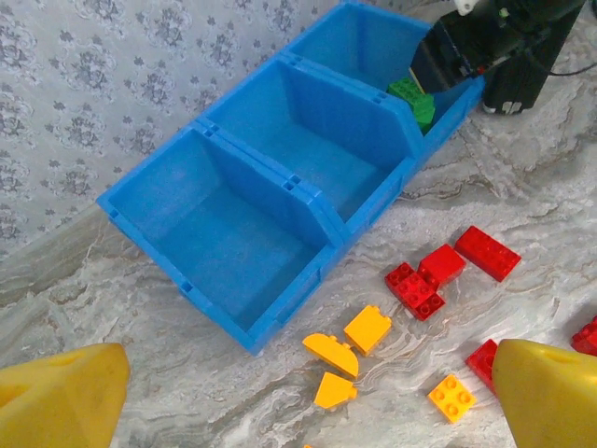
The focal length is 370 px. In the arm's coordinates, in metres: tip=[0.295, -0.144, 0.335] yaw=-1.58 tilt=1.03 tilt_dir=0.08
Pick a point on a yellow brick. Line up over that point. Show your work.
Yellow brick: pixel (451, 396)
Spot straight below the gripper: (358, 435)
Offset right in the image ≈ 0.091 m
Offset up in the image ≈ 0.031 m
Image right, in the arm's axes = (cos(yaw), sin(yaw)) = (cos(-1.58), sin(-1.58)) = (-0.009, -1.000)
Image up, in the arm's axes = (-sin(yaw), cos(yaw)) = (1.000, -0.009)
Move = offset right × image right + offset up × image up = 0.091 × (-0.009, -1.000) + 0.031 × (1.000, -0.009) = (0.030, -0.091) m
Target = tip + move = (0.295, -0.144) + (0.030, -0.091) = (0.325, -0.235) m
Distance to move = √(0.030² + (-0.091)²) = 0.096 m
Lined up before moving (within 0.02 m)? 0.096 ≥ 0.02, so no
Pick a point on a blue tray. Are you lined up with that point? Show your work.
Blue tray: pixel (259, 195)
Spot straight below the gripper: (358, 435)
Offset right in the image ≈ -0.100 m
Offset up in the image ≈ 0.257 m
Image right, in the arm's axes = (cos(yaw), sin(yaw)) = (cos(-1.58), sin(-1.58)) = (-0.009, -1.000)
Image up, in the arm's axes = (-sin(yaw), cos(yaw)) = (1.000, -0.009)
Move = offset right × image right + offset up × image up = -0.100 × (-0.009, -1.000) + 0.257 × (1.000, -0.009) = (0.258, 0.098) m
Target = tip + move = (0.295, -0.144) + (0.258, 0.098) = (0.553, -0.046) m
Distance to move = √(0.258² + 0.098²) = 0.276 m
Lined up (within 0.02 m)? 0.276 ≥ 0.02, so no
